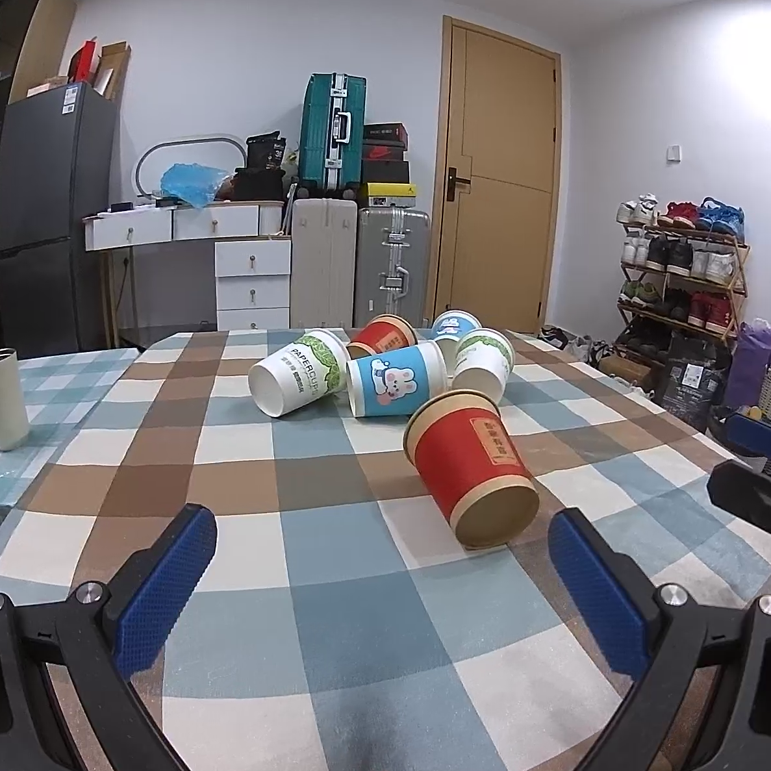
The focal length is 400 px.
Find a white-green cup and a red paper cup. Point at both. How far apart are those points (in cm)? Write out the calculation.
White-green cup: at (483, 367), depth: about 38.6 cm
Red paper cup: at (458, 443), depth: about 23.3 cm
Gap across the image: about 7.8 cm
Depth gap = 38.6 - 23.3 = 15.3 cm
Distance = sqrt(gap across the image^2 + depth gap^2) = sqrt(7.8^2 + 15.3^2) = 17.2 cm
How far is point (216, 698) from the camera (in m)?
0.122
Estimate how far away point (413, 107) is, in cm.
196.5
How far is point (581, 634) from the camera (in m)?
0.160
